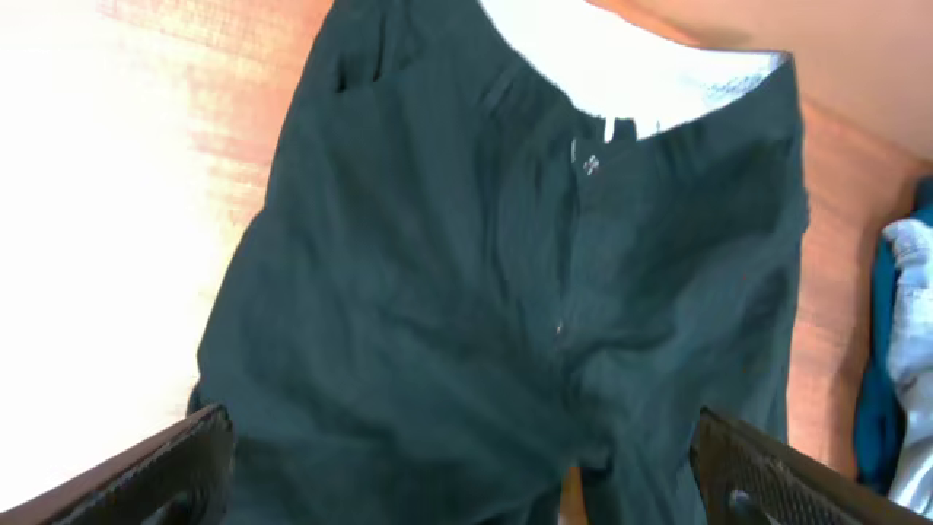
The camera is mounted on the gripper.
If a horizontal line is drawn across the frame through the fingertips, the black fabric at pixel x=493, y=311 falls above it.
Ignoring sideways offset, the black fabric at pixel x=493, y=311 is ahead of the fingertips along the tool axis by 0.22m.
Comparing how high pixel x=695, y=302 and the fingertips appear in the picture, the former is higher.
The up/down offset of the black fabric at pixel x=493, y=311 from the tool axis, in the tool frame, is 0.11m down.
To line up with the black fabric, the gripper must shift right.
